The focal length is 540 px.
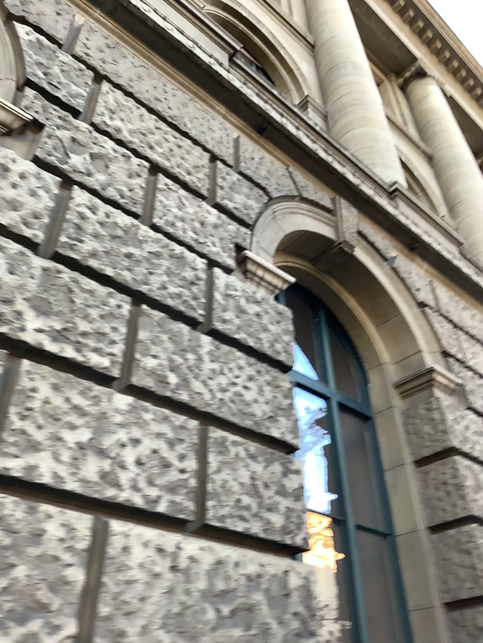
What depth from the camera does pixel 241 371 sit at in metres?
2.89

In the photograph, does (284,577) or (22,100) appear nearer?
(284,577)

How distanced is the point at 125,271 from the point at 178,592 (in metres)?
1.44

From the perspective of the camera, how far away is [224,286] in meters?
3.15

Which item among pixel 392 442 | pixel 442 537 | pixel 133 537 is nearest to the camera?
pixel 133 537

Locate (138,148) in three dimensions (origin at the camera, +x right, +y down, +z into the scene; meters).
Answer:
(-0.61, -1.00, 3.22)

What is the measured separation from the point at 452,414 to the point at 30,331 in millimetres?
3312

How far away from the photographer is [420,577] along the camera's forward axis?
373cm

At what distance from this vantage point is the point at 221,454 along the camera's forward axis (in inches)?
98.5

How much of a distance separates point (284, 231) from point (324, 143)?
4.20ft

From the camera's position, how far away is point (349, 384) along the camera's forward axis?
486cm

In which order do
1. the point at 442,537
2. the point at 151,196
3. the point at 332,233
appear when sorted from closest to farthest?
the point at 151,196
the point at 442,537
the point at 332,233

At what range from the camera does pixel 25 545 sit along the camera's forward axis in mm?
1733

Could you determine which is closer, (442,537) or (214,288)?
(214,288)

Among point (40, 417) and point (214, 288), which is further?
point (214, 288)

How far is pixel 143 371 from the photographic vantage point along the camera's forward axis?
7.94 feet

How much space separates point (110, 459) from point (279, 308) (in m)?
1.67

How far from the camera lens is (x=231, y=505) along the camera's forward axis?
7.84 ft

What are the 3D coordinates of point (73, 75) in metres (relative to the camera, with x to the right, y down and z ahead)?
(-0.97, -1.39, 3.11)

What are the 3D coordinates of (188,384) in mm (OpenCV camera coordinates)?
(-247, 331, 2570)

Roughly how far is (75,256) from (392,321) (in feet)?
10.6

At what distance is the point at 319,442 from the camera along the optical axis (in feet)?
13.8

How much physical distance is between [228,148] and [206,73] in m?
0.65
